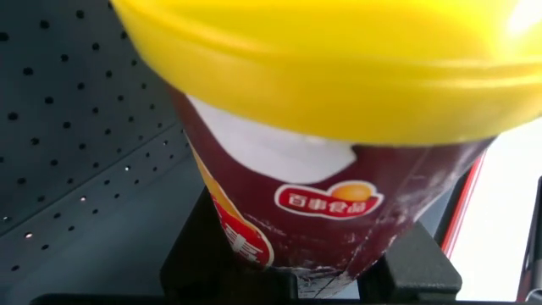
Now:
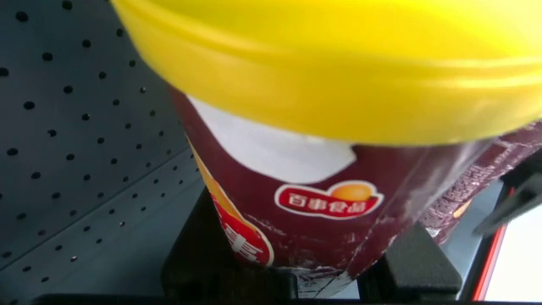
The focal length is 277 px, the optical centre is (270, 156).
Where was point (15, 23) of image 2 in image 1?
out of view
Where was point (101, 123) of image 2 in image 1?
[66, 107]
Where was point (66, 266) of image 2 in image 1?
[37, 254]
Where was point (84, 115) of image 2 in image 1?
[47, 99]
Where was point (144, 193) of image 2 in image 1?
[116, 179]
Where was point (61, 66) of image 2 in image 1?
[18, 47]
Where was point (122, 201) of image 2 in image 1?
[93, 187]
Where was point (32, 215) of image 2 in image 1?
out of view
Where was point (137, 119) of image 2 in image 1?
[104, 103]
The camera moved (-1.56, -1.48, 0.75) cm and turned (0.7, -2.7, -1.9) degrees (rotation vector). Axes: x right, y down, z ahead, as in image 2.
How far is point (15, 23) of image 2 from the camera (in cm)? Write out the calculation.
Match in image 1: out of view, so can't triangulate
Depth by eye ≈ 15.1 cm
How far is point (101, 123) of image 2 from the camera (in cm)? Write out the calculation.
Match in image 1: (66, 107)
Lens distortion: small
Corrected for the turn = (66, 107) rotated by (-0.7, 2.7, 1.9) degrees = (87, 106)
Disparity in y = 106 - 123 = -17 px
Pixels from centre = 106 - 156 = -50 px
Depth = (focal length × move down - pixels from centre × move ahead) / disparity = (277 × (-1.48) - (-50) × 0.75) / (-17) = (-409.96 - (-37.5)) / (-17) = -372.46 / (-17) = 21.9 cm
